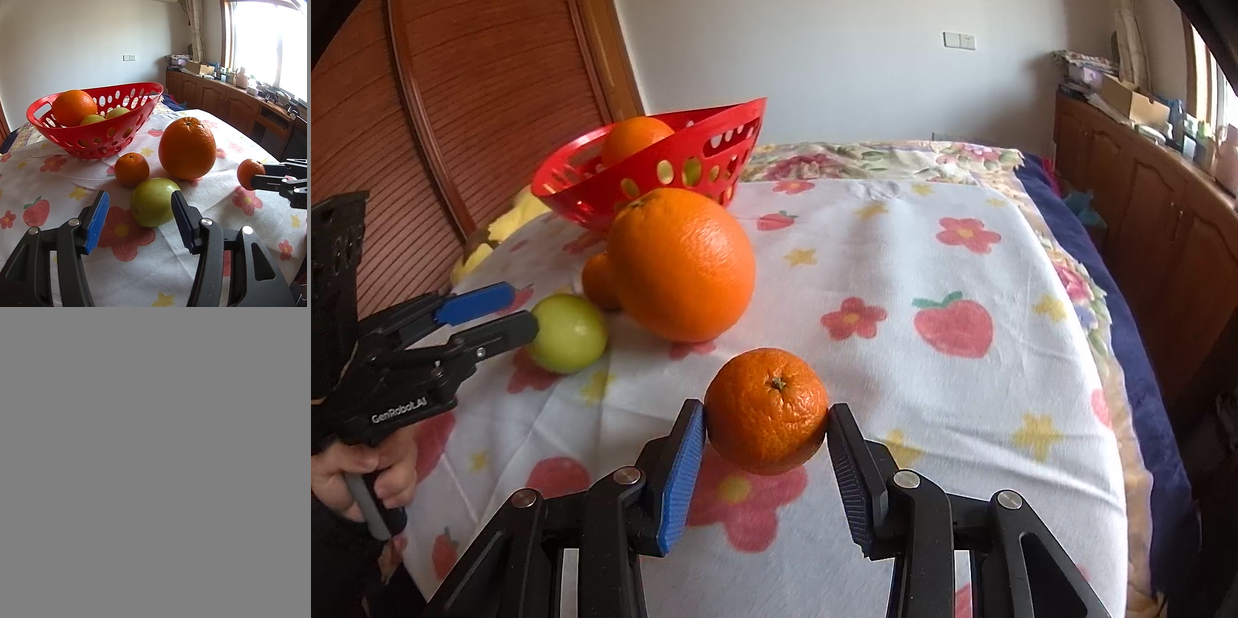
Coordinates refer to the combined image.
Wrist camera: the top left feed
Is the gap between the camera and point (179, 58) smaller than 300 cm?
yes
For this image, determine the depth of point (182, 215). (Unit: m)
0.085
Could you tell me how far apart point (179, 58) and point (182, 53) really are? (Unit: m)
0.381
